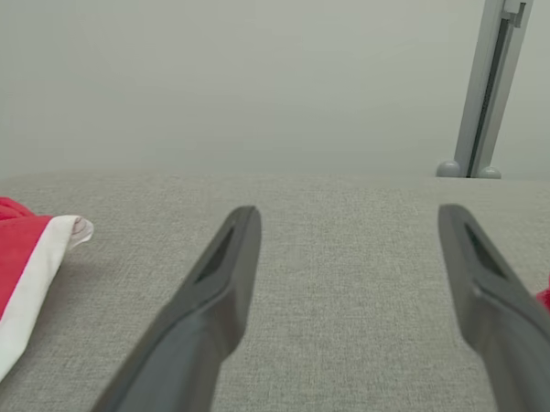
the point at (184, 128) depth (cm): 76.8
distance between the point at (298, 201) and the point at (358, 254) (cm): 9.4
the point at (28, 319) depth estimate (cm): 25.4
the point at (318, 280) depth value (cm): 29.0
